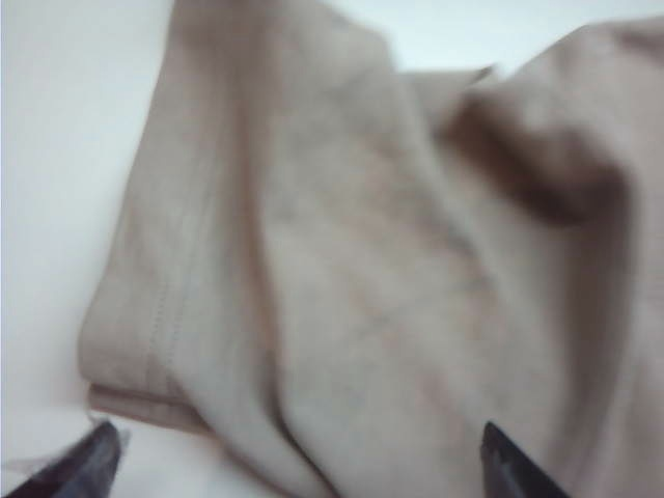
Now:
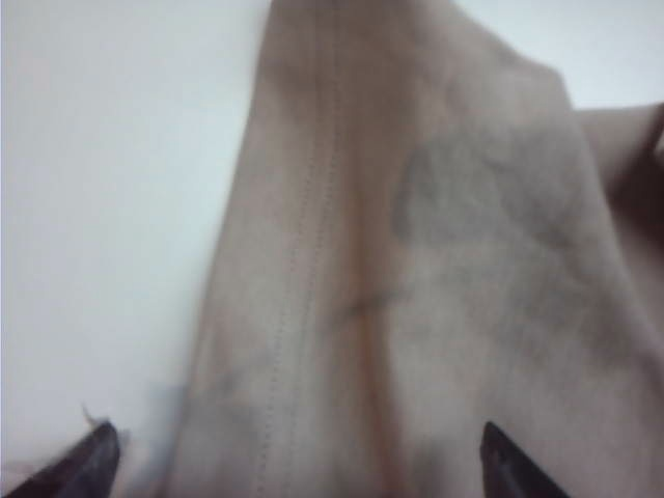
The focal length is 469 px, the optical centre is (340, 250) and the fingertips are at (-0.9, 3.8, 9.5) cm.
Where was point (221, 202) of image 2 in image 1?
[139, 127]
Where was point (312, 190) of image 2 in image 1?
[210, 119]
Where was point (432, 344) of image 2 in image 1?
[296, 224]
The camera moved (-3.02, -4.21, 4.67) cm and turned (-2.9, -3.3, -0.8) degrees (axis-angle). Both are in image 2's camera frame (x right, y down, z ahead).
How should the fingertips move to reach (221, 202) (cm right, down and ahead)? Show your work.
In image 1: (139, 127)
Lens distortion: small
With the camera's turn undone = (139, 127) rotated by (2.9, 3.3, 0.8) degrees = (169, 102)
Parallax in y = 102 - 202 = -100 px
Pixels from centre = 102 - 250 = -148 px
Depth = (focal length * move down - pixels from centre * move ahead) / parallax = (469 * (-4.21) - (-148) * 4.67) / (-100) = (-1974.49 - (-691.16)) / (-100) = -1283.33 / (-100) = 12.8 cm
Right of the camera = (x - centre x) * depth / focal length = (221 - 340) * 12.8 / 469 = -3.2 cm
Down from the camera = (y - centre y) * depth / focal length = (202 - 250) * 12.8 / 469 = -1.3 cm
From the fingertips = (right, down, depth) - fingertips = (-3.2, -1.3, 12.8) - (-0.9, 3.8, 9.5) = (-2.3, -5.1, 3.3) cm
Between the fingers? no
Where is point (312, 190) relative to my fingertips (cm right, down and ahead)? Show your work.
In image 1: (210, 119)
Lens distortion: small
With the camera's turn undone = (210, 119) rotated by (2.9, 3.3, 0.8) degrees = (239, 93)
Parallax in y = 93 - 190 = -97 px
Pixels from centre = 93 - 250 = -157 px
Depth = (focal length * move down - pixels from centre * move ahead) / parallax = (469 * (-4.21) - (-157) * 4.67) / (-97) = (-1974.49 - (-733.19)) / (-97) = -1241.3 / (-97) = 12.8 cm
Right of the camera = (x - centre x) * depth / focal length = (312 - 340) * 12.8 / 469 = -0.8 cm
Down from the camera = (y - centre y) * depth / focal length = (190 - 250) * 12.8 / 469 = -1.6 cm
From the fingertips = (right, down, depth) - fingertips = (-0.8, -1.6, 12.8) - (-0.9, 3.8, 9.5) = (0.1, -5.4, 3.3) cm
Between the fingers? no
